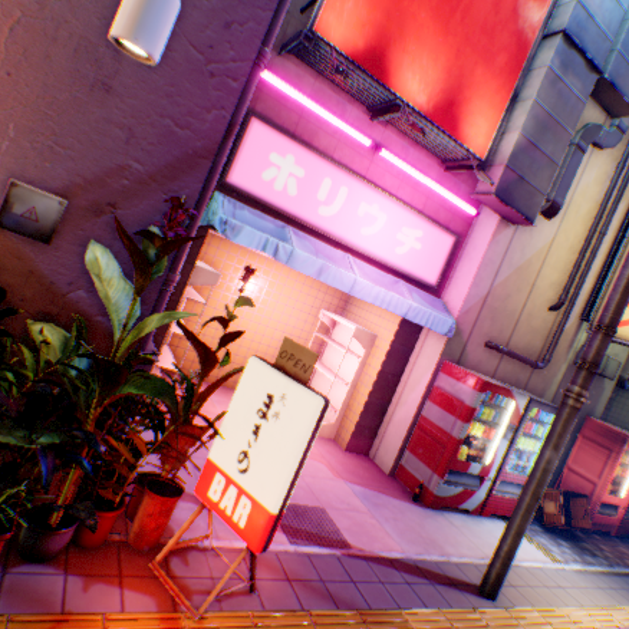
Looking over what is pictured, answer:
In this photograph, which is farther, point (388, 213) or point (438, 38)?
point (388, 213)

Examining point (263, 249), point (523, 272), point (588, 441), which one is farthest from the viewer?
point (588, 441)

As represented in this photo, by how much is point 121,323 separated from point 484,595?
4.65m

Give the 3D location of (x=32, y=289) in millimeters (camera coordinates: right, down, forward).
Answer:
(-1895, -170, 3265)

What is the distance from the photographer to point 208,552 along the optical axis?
3.91 meters

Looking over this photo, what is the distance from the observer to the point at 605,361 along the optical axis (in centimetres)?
857

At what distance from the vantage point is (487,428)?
6946mm

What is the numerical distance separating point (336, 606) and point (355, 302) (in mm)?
5830

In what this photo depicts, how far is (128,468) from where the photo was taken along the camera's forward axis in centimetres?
349

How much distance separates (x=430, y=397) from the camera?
7.29 m

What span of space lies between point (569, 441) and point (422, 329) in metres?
4.49

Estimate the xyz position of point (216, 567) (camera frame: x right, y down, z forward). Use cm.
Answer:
(-77, 203, 375)

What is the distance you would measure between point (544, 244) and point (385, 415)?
4.06 meters

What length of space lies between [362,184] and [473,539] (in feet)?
17.1

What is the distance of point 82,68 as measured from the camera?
3083mm

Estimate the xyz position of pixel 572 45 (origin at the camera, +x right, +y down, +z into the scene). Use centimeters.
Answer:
(373, -388, 635)

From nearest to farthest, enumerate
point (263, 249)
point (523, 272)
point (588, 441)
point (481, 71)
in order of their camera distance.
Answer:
point (263, 249)
point (481, 71)
point (523, 272)
point (588, 441)

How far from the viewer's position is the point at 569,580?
20.0ft

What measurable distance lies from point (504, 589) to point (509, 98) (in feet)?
21.1

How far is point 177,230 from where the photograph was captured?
9.74 ft

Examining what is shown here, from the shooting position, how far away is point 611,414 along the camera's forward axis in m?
11.0

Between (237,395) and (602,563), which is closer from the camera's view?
(237,395)

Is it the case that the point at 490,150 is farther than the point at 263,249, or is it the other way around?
the point at 490,150
